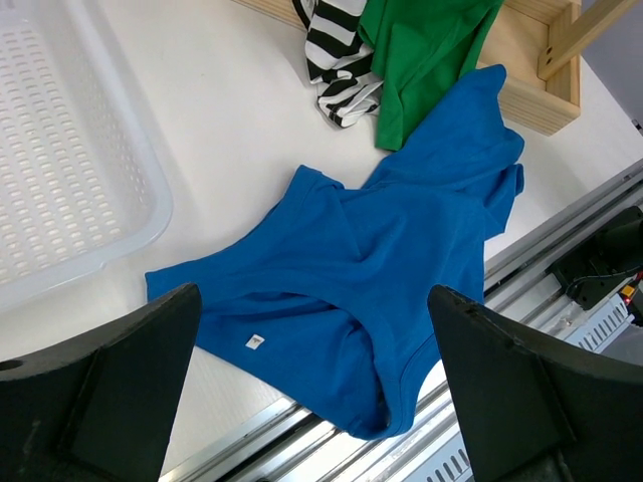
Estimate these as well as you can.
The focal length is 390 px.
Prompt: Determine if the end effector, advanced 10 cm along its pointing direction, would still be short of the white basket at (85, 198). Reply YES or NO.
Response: YES.

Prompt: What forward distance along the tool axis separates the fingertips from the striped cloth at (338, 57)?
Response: 36.6 cm.

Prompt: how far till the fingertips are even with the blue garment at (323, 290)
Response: 13.3 cm.

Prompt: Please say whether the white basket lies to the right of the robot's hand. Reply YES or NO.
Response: NO.

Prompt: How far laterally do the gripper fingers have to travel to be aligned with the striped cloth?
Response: Right: 1.7 cm.

